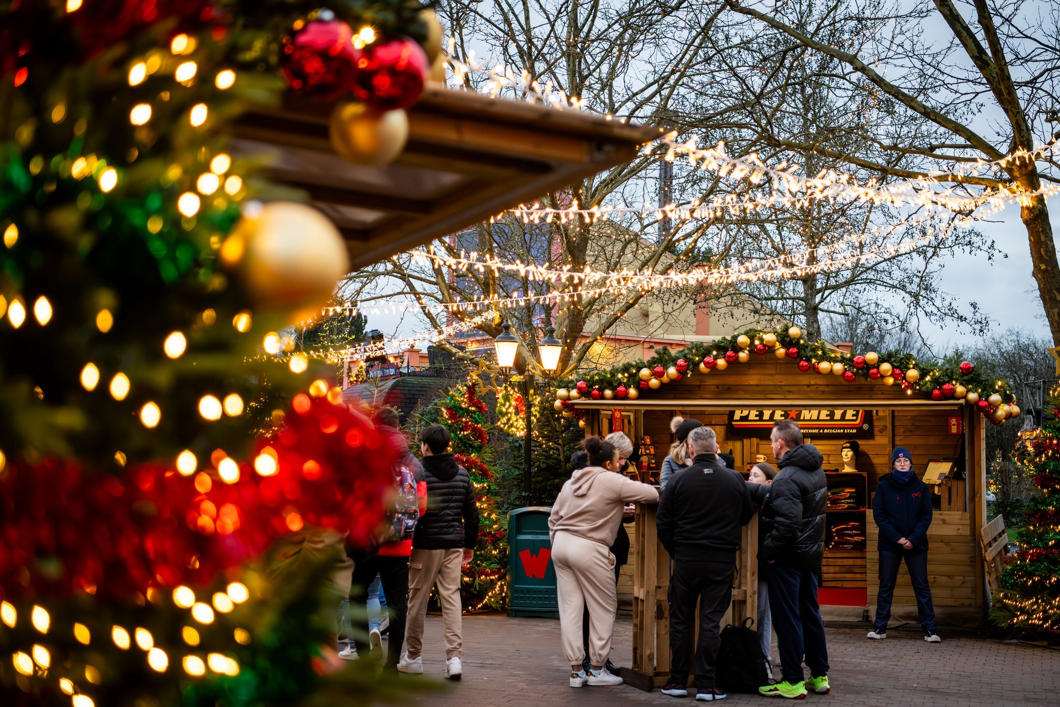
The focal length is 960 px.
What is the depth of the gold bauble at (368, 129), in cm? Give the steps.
Edges: (329, 132), (408, 132)
Actual span ≈ 14.8 cm
Apparent span = 408 − 329 = 79 px
Distance from the camera = focal length × actual span / apparent span = 960 × 14.8 / 79 = 179.8 cm
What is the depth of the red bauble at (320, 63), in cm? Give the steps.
Edges: (321, 20), (321, 97)
Actual span ≈ 13.6 cm
Apparent span = 97 − 20 = 77 px
Distance from the camera = focal length × actual span / apparent span = 960 × 13.6 / 77 = 169.6 cm
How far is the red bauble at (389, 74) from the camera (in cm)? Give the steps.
Edges: (354, 77), (426, 77)
Actual span ≈ 13.0 cm
Apparent span = 426 − 354 = 72 px
Distance from the camera = focal length × actual span / apparent span = 960 × 13.0 / 72 = 173.3 cm
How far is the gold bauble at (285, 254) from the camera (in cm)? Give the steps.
Edges: (221, 260), (349, 260)
Actual span ≈ 19.5 cm
Apparent span = 349 − 221 = 128 px
Distance from the camera = focal length × actual span / apparent span = 960 × 19.5 / 128 = 146.2 cm
